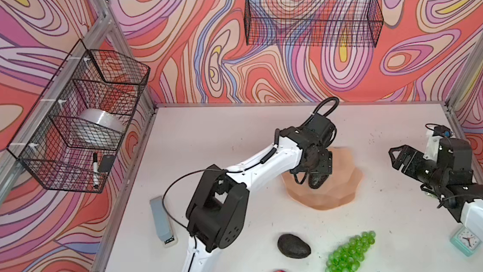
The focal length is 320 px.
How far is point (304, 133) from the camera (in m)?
0.72
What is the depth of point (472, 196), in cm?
59.8
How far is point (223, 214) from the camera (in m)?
0.54
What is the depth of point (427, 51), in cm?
111.5
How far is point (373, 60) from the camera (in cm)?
114.5
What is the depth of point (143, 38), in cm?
104.2
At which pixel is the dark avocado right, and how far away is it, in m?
(292, 246), 0.832 m
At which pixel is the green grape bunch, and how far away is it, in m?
(342, 263), 0.813 m
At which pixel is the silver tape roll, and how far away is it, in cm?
(99, 116), 75.6 cm
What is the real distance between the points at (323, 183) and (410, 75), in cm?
54.9
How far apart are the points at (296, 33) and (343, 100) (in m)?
0.35
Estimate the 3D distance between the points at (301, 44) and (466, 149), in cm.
65.7
